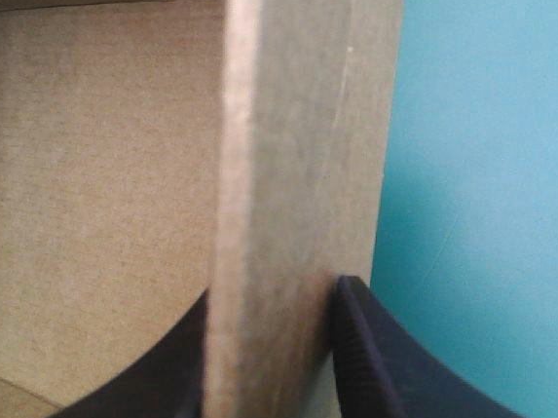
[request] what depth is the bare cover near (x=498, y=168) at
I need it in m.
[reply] 0.26 m.
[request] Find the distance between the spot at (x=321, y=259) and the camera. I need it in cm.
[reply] 10 cm.
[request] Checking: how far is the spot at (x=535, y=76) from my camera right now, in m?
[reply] 0.26 m.
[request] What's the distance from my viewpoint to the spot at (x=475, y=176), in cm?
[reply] 27 cm.
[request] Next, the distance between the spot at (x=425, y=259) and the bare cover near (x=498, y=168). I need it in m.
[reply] 0.06 m.
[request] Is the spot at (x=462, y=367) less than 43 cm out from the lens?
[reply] Yep.
